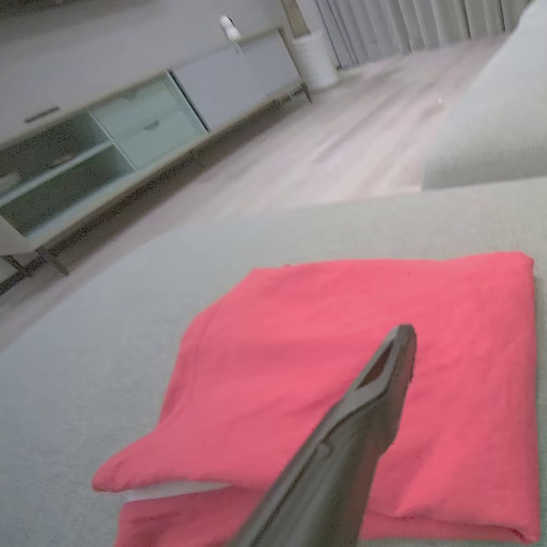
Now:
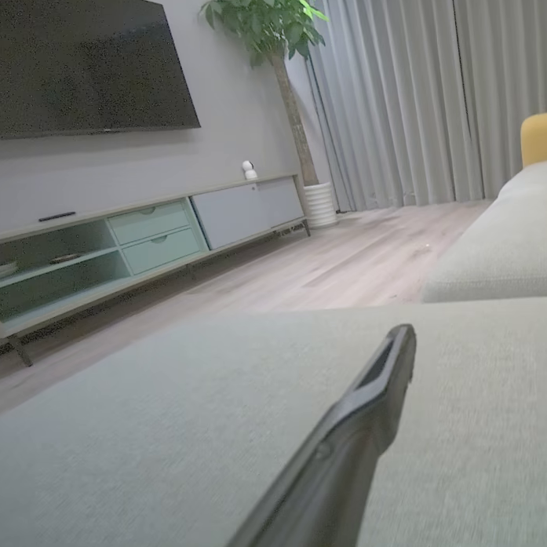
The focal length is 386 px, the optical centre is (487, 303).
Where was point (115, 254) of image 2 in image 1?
[112, 149]
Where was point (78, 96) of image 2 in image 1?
out of view
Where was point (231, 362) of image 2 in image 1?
[191, 291]
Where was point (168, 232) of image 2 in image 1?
[159, 117]
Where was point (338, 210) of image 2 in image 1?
[338, 66]
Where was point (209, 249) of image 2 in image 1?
[207, 131]
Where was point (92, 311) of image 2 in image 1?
[112, 211]
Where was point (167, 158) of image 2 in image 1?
[136, 26]
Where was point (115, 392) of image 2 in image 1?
[78, 336]
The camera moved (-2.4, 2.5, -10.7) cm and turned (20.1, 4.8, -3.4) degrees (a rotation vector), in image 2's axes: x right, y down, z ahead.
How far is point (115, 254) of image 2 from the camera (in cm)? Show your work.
In image 1: (112, 149)
Lens distortion: too large to triangulate
Estimated depth ≈ 177.9 cm
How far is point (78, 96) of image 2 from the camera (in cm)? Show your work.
In image 1: out of view, so can't triangulate
Estimated depth ≈ 180.1 cm
